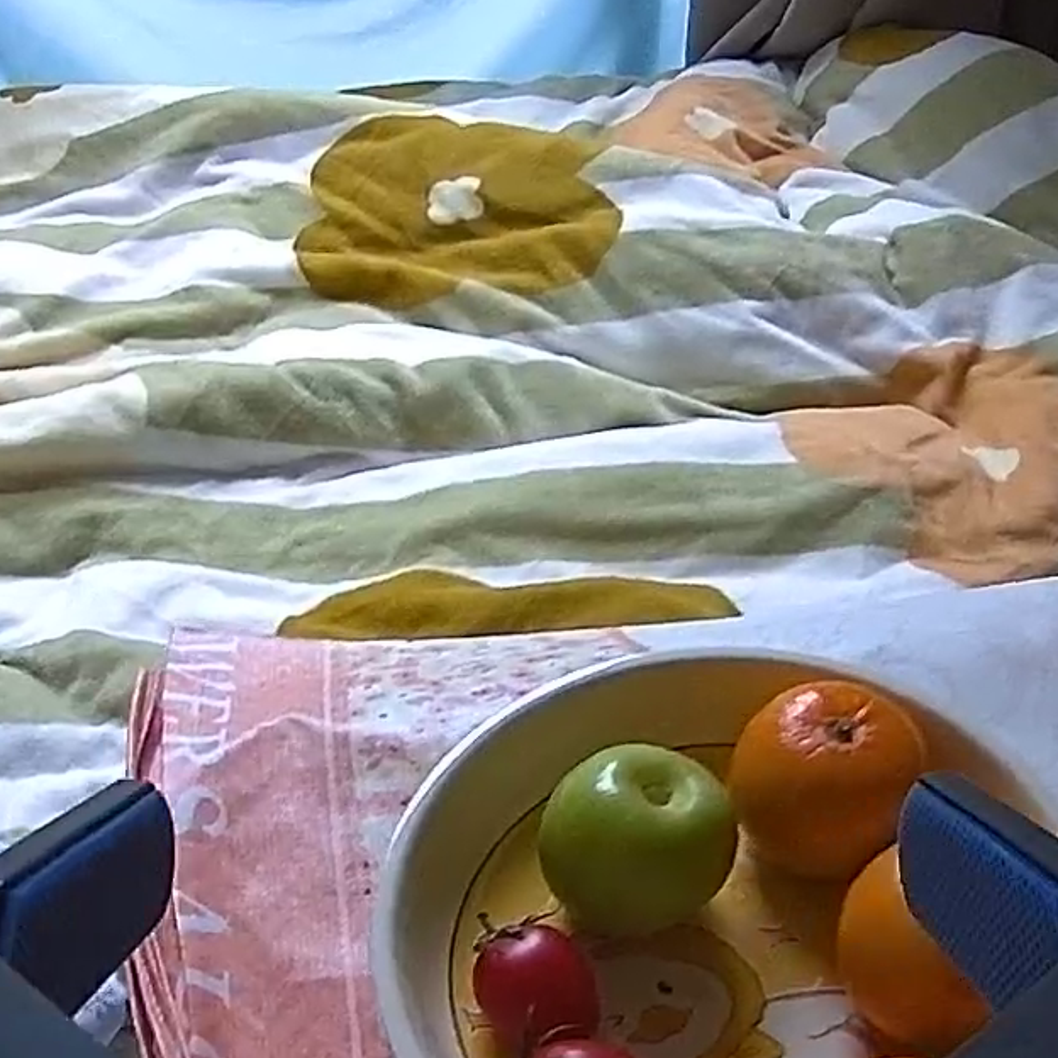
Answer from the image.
Operator: In image pixels, stepping by dx = x of the small orange fruit at (823, 767) minus x of the green apple at (634, 843) moves you which way, right or left?
Robot: right
Operator: When the red tomato at (531, 980) and the small orange fruit at (823, 767) are slid together sideways, which edge of the small orange fruit at (823, 767) makes contact, left or right?
Robot: left
